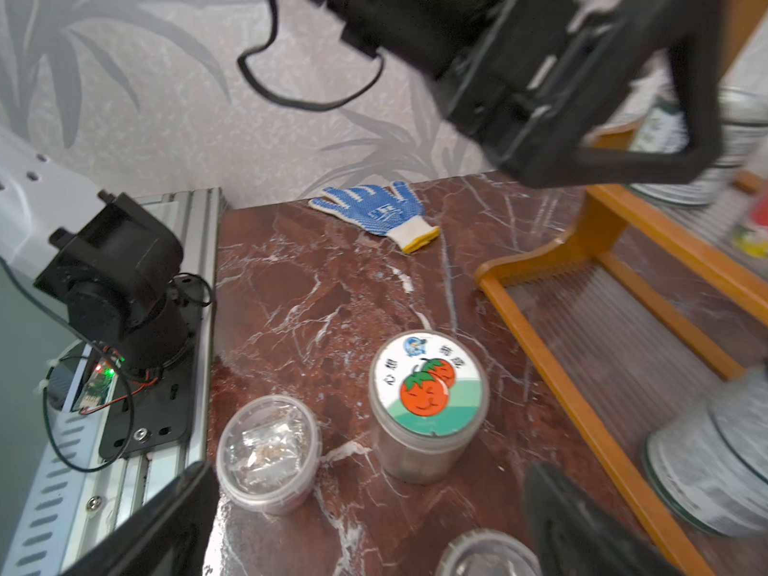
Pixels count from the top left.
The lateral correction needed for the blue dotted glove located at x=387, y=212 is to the right.
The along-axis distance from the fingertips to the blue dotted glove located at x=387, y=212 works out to 44.5 cm.
